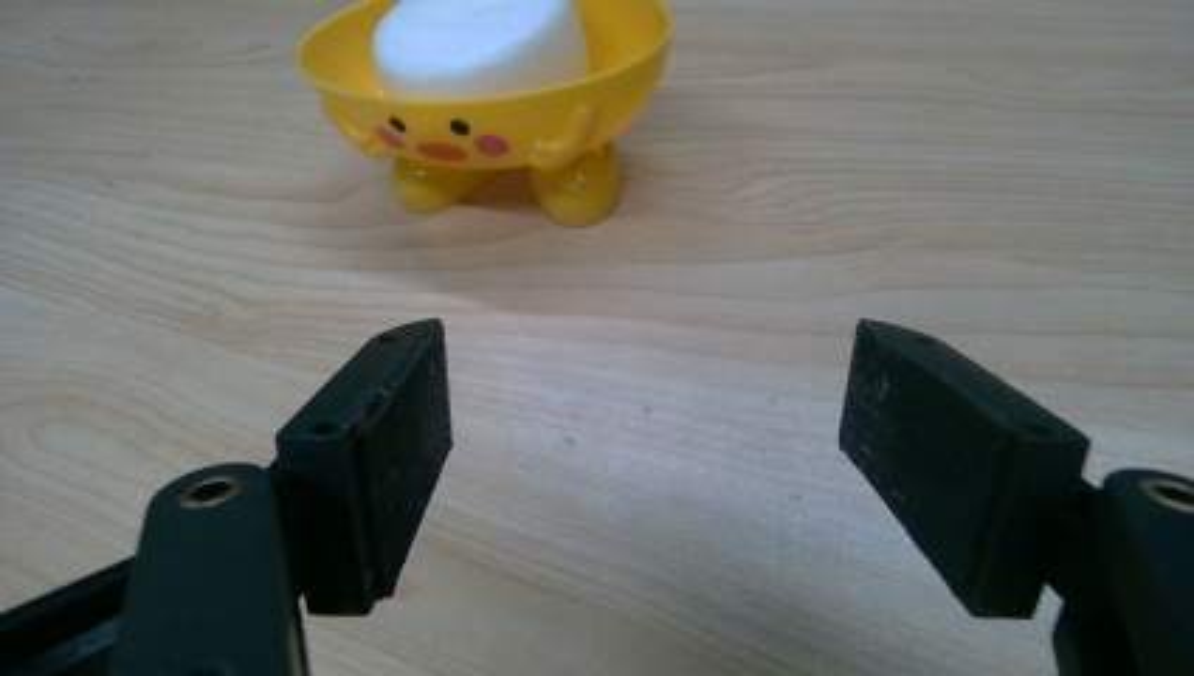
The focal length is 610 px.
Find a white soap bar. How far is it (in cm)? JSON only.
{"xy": [457, 49], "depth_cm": 17.2}
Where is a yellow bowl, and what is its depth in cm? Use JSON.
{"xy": [536, 128], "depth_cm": 17.3}
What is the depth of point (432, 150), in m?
0.186
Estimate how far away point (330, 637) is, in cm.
14.6
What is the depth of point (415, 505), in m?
0.084
